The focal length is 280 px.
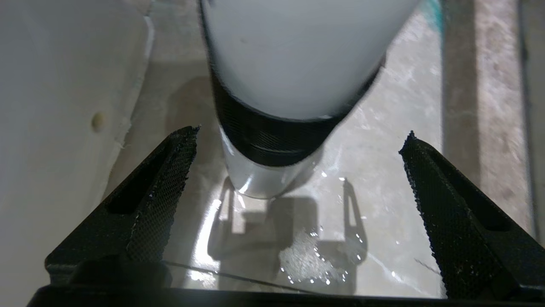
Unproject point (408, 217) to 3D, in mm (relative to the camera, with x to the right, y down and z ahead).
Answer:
(125, 58, 254)

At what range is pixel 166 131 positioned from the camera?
0.914 feet

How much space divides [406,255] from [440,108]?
161 millimetres

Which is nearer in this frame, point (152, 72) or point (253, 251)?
point (253, 251)

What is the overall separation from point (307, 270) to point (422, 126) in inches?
7.31

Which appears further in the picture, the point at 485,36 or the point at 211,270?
the point at 485,36

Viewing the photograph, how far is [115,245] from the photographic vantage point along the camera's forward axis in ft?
0.219

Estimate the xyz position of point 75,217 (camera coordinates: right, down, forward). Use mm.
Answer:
(-155, 48, 211)

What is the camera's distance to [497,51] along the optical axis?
280 mm

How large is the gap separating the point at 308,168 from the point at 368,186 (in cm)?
5.9

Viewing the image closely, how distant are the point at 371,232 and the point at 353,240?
0.062 feet

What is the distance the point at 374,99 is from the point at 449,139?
0.285ft

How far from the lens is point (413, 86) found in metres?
0.298

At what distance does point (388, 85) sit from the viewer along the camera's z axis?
0.296m

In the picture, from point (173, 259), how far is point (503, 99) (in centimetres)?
33.8

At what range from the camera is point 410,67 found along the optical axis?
30.7 centimetres

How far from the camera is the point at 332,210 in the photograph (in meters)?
0.248

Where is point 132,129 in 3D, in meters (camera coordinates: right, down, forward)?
(-0.144, -0.026, 0.278)

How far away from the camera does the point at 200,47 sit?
31.4 cm

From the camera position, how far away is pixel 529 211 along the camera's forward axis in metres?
0.231
